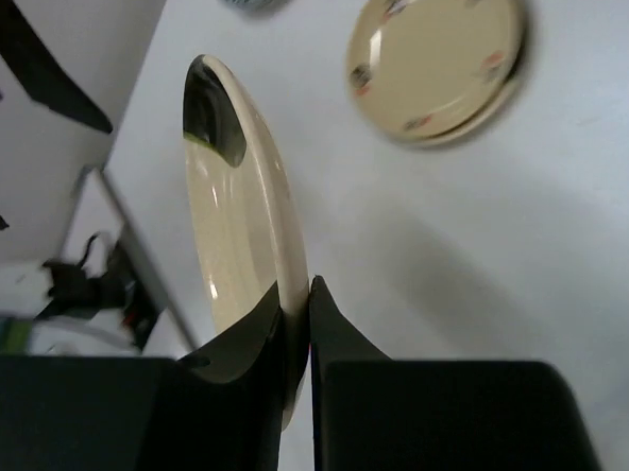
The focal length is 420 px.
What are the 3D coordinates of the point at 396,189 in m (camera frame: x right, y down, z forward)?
(0.077, -0.043, 0.387)

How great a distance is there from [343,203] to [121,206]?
0.559m

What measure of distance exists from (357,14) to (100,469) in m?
0.466

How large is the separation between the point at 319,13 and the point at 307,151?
0.152m

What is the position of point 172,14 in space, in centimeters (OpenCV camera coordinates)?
(-23.5, -36.7, 68.9)

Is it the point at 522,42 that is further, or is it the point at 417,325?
the point at 417,325

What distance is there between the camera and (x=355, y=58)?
39.5 cm

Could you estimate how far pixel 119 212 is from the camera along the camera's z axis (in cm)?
79.6

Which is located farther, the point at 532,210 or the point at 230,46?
the point at 230,46

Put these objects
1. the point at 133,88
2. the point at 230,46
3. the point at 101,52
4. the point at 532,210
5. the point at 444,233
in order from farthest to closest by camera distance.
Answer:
1. the point at 133,88
2. the point at 101,52
3. the point at 230,46
4. the point at 444,233
5. the point at 532,210

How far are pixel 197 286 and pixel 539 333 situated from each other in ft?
1.532

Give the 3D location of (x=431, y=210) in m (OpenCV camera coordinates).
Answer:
(0.102, -0.022, 0.362)

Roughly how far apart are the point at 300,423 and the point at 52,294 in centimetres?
39.1

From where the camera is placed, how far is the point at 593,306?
0.913 feet

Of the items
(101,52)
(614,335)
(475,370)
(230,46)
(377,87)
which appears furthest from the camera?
(101,52)

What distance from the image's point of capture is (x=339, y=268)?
0.433 metres

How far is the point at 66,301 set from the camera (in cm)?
59.8

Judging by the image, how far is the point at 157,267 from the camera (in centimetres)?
70.8

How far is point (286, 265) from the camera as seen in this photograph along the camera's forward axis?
11.2cm

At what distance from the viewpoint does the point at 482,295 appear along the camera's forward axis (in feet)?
1.082

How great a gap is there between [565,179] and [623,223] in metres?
0.046

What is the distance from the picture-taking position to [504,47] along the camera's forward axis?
31.8 cm

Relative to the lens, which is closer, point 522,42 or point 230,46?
point 522,42
